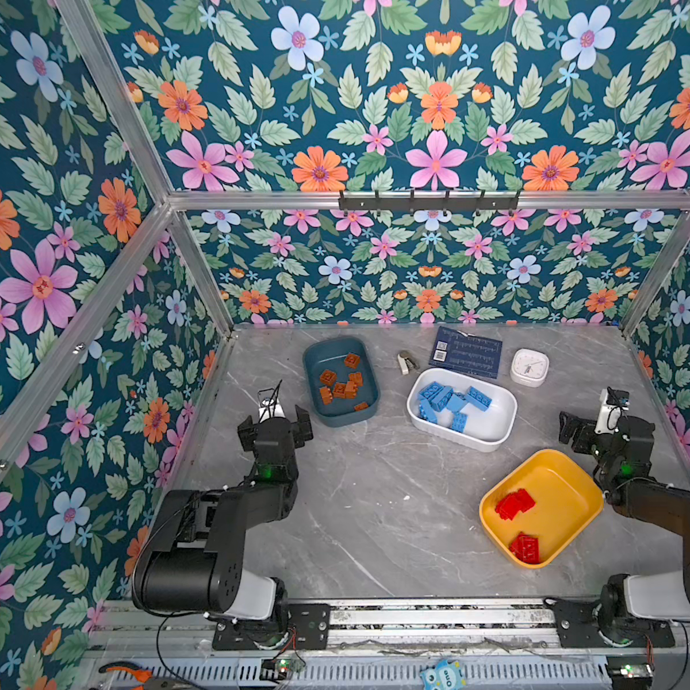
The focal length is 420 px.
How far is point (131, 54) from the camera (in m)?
0.745
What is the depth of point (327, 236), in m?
1.036
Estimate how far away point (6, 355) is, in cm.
59.8
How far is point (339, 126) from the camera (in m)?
0.836
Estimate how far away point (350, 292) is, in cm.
117.0
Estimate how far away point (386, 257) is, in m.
1.085
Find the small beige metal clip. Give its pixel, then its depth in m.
(405, 358), 1.122 m
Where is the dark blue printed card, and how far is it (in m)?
(456, 349), 1.151 m
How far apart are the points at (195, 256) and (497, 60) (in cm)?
79.5
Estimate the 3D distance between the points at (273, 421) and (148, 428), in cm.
37.4
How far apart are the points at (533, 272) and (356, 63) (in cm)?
63.9
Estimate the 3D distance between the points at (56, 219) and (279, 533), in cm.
68.0
